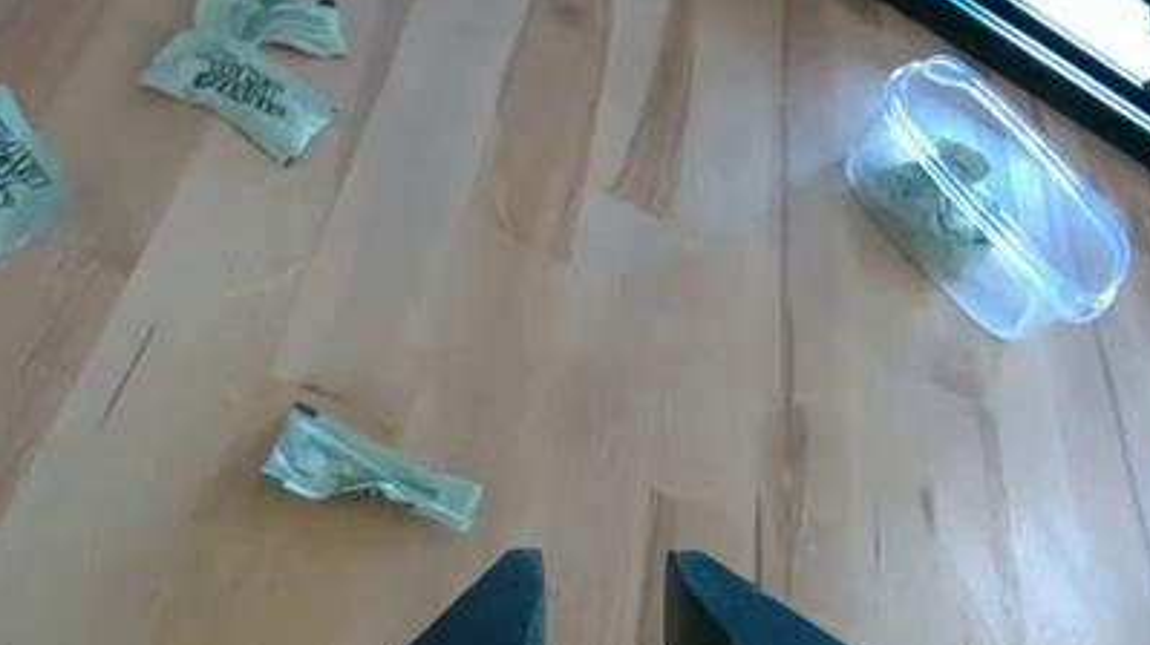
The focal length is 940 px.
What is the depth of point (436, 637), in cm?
8.2
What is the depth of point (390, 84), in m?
0.356
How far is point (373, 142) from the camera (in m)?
0.338
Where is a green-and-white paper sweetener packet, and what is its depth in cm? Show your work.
Position in the image: (211, 70)
Edges: (166, 46), (316, 132)
Span in the image = √((316 − 166)² + (132 − 46)²) = 173 px
Real span ≈ 5.5 cm
Distance = focal length × real span / span in the image = 940 × 5.5 / 173 = 29.9 cm
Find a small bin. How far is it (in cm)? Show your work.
Position in the image: (966, 188)
Edges: (882, 102), (1096, 316)
Span in the image = √((1096 − 882)² + (316 − 102)²) = 303 px
Real span ≈ 13.9 cm
Distance = focal length × real span / span in the image = 940 × 13.9 / 303 = 43.1 cm
